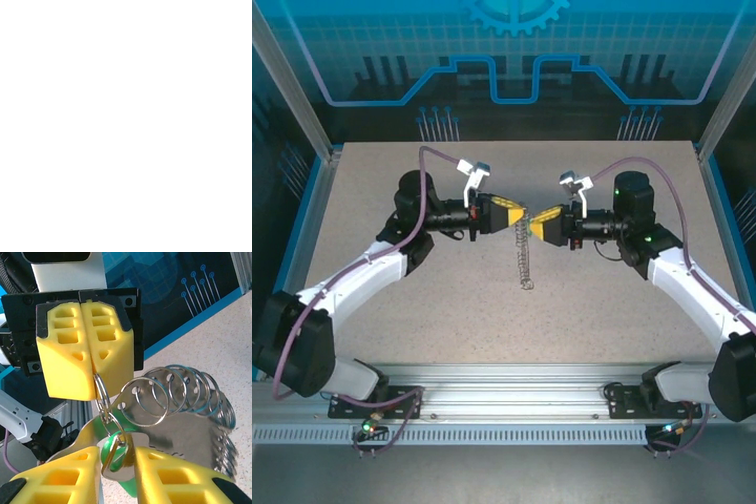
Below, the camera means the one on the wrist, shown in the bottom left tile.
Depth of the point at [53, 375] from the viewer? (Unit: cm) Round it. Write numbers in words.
Ten centimetres.
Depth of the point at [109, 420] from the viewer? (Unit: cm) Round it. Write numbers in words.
Ten centimetres.
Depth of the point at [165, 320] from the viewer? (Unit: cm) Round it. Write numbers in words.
Seventy-six centimetres.
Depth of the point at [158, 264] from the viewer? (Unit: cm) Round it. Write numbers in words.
Sixty-seven centimetres.
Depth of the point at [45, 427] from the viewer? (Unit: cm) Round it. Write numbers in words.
Forty-eight centimetres.
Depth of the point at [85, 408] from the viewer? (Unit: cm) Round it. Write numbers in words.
Seventy-one centimetres.
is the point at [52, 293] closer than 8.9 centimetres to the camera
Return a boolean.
False
